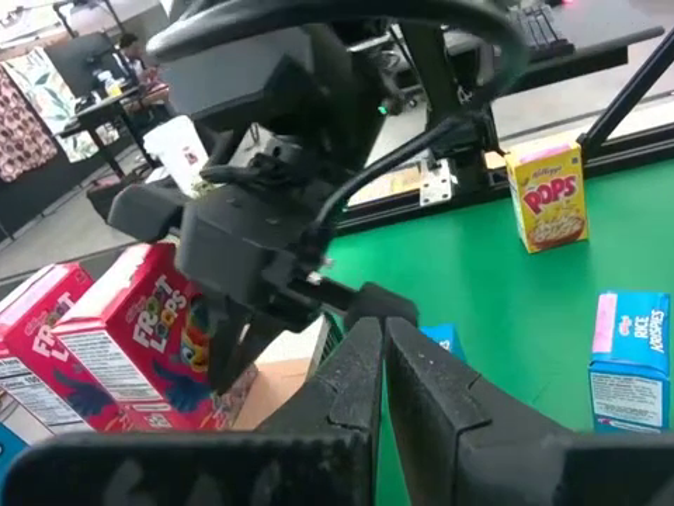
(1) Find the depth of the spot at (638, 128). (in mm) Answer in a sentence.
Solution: The range from the camera to the spot at (638, 128) is 691 mm.
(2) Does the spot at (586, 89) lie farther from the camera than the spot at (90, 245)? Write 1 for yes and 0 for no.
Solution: 0
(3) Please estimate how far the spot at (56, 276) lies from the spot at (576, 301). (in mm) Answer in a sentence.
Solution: Measured in 3D, the distance from the spot at (56, 276) to the spot at (576, 301) is 473 mm.
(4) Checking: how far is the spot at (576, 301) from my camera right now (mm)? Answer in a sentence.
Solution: The estimated depth of the spot at (576, 301) from the camera is 475 mm.
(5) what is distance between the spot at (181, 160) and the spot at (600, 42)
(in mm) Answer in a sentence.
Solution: The distance of the spot at (181, 160) from the spot at (600, 42) is about 3486 mm.
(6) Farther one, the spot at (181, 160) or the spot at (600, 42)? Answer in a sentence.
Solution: Between the spot at (600, 42) and the spot at (181, 160), the one that lies farther from the camera is the spot at (181, 160).
